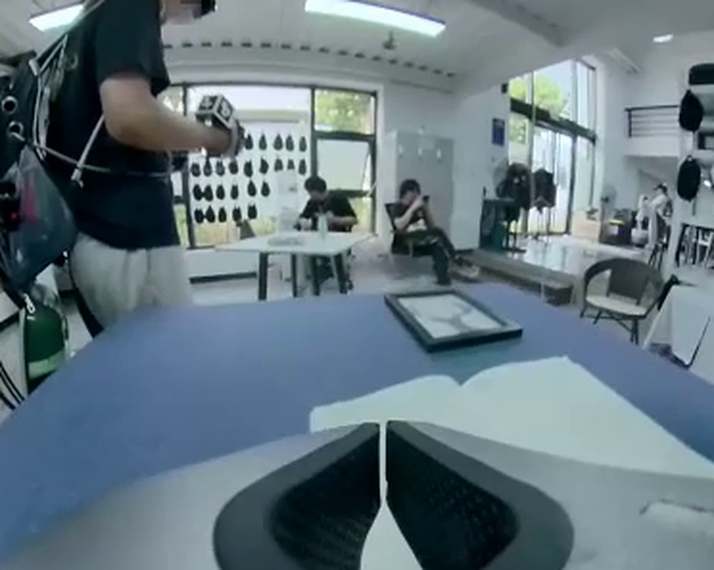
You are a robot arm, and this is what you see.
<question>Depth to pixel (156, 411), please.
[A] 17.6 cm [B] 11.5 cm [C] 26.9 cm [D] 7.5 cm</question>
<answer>C</answer>
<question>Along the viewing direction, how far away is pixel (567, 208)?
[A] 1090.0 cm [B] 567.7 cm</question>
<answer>B</answer>
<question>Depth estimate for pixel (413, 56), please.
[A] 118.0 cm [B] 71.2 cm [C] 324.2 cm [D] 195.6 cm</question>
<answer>C</answer>
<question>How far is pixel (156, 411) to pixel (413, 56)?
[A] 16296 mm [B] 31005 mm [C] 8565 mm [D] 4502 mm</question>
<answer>D</answer>
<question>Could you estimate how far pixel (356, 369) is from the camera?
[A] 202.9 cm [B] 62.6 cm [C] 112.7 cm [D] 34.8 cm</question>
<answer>D</answer>
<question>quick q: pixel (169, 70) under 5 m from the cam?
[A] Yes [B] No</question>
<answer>A</answer>
